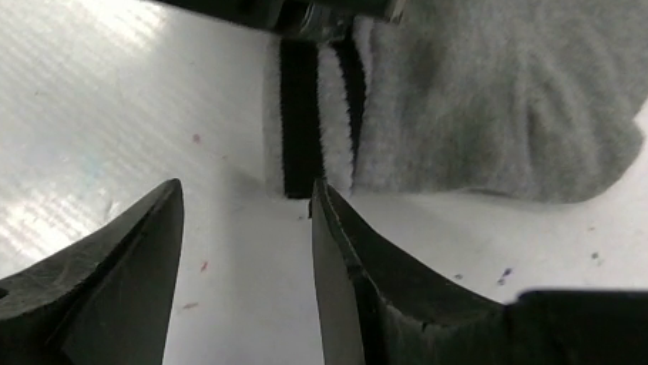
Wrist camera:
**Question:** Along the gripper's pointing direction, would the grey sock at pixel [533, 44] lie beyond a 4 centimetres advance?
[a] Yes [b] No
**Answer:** a

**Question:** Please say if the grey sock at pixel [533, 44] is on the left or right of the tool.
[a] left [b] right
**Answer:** b

